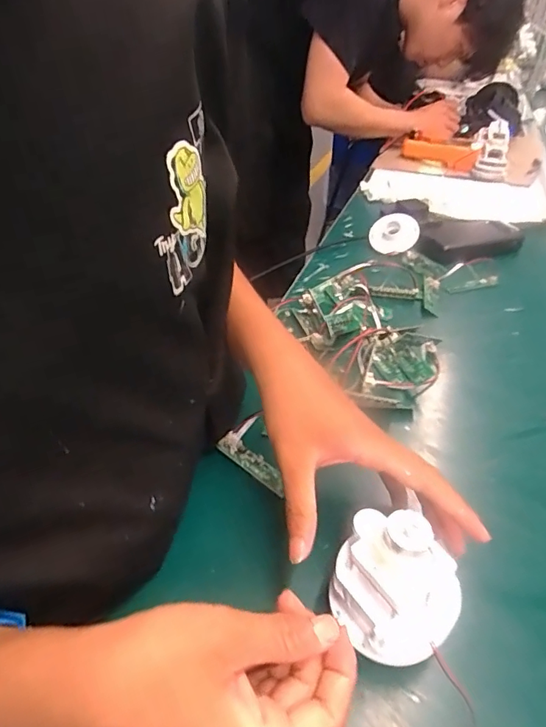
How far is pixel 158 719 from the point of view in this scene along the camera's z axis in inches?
7.34

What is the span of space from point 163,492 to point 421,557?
0.154 m

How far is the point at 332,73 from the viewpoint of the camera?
0.961 m

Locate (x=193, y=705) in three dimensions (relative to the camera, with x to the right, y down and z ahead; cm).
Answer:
(-3.2, 13.7, 18.9)

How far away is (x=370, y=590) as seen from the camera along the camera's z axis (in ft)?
0.888

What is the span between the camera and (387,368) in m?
0.479

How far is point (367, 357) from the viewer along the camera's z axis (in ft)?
1.524

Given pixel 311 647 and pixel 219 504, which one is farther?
pixel 219 504

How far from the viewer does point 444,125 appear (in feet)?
3.316

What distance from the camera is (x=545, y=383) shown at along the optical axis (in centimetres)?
47.2

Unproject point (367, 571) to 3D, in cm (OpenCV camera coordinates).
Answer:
(5.1, 11.4, 25.9)

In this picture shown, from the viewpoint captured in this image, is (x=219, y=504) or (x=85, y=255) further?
(x=219, y=504)

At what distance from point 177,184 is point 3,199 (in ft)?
0.256

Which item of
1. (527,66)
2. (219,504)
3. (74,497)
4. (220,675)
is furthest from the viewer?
(527,66)

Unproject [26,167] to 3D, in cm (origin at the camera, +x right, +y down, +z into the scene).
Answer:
(-11.1, -8.8, 21.4)

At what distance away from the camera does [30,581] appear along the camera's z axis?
0.791ft

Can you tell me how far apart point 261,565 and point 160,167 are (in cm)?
25.8

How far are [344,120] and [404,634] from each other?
98.7cm

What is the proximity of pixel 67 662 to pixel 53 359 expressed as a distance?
131mm

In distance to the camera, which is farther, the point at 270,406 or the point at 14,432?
the point at 270,406

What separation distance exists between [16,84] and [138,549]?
0.246 meters

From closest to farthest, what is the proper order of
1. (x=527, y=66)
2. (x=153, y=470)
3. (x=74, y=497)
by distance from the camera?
(x=74, y=497), (x=153, y=470), (x=527, y=66)

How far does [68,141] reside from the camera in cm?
21.5
